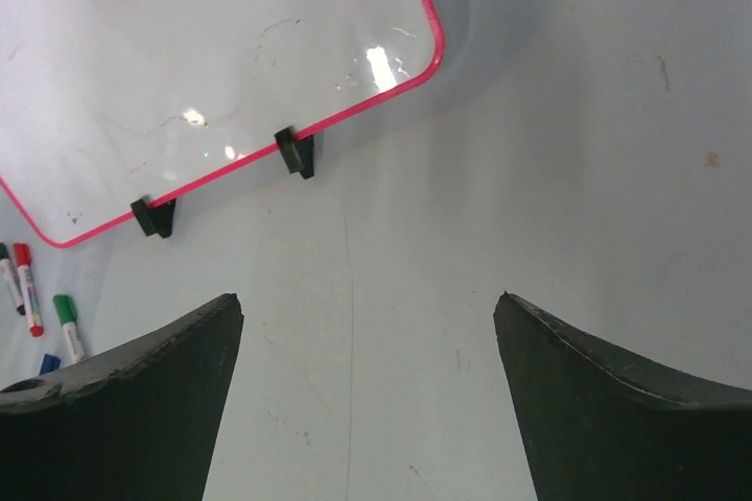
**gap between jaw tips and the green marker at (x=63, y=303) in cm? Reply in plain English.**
Right now, the green marker at (x=63, y=303) is 40.1 centimetres from the gripper tips.

